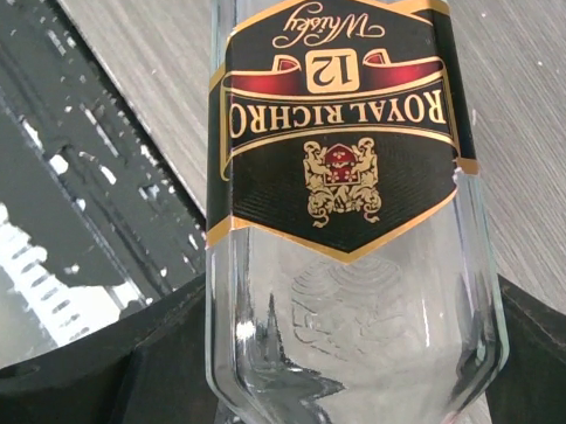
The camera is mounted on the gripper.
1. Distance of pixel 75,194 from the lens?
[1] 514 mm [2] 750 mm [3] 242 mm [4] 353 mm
[4]
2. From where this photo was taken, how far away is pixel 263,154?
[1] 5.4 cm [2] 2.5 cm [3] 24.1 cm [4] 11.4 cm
[4]
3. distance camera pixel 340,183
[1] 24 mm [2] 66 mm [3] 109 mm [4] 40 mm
[3]
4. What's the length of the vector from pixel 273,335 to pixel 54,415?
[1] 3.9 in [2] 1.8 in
[2]
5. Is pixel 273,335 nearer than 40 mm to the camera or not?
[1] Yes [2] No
[2]
